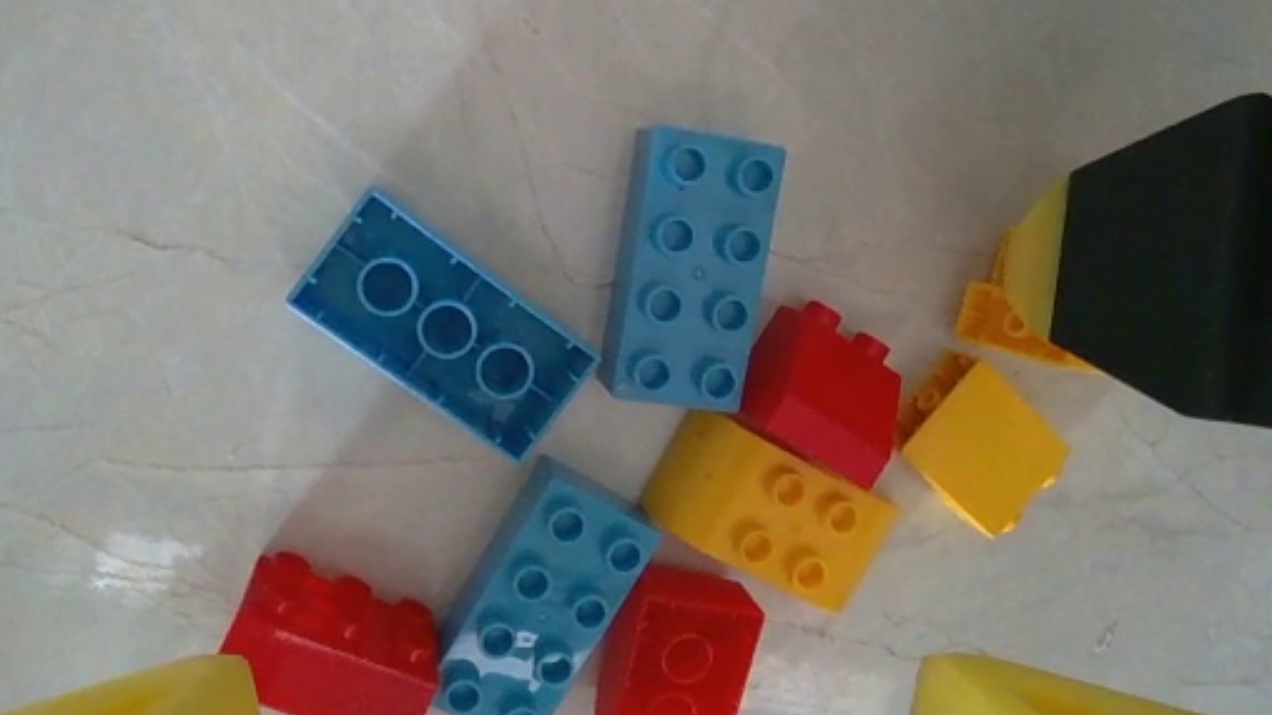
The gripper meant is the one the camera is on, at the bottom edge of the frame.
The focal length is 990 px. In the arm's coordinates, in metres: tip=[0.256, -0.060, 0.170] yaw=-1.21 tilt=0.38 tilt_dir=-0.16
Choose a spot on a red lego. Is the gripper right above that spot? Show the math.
Red lego: pixel (681, 671)
Spot straight below the gripper: (468, 418)
Offset right in the picture ~ 0.051 m
Offset up in the picture ~ -0.066 m
Picture right, in the arm's axes = (cos(yaw), sin(yaw)) = (cos(-1.21), sin(-1.21)) = (0.353, -0.936)
Picture up, in the arm's axes = (-sin(yaw), cos(yaw)) = (0.936, 0.353)
Move = offset right * picture right + offset up * picture up = 0.051 * (0.353, -0.936) + (-0.066) * (0.936, 0.353) = (-0.044, -0.071) m
New position = tip + move = (0.256, -0.060) + (-0.044, -0.071) = (0.212, -0.131) m
Length of the move = sqrt((-0.044)**2 + (-0.071)**2) = 0.084 m
Lined up (within 0.02 m)? 0.084 >= 0.02, so no
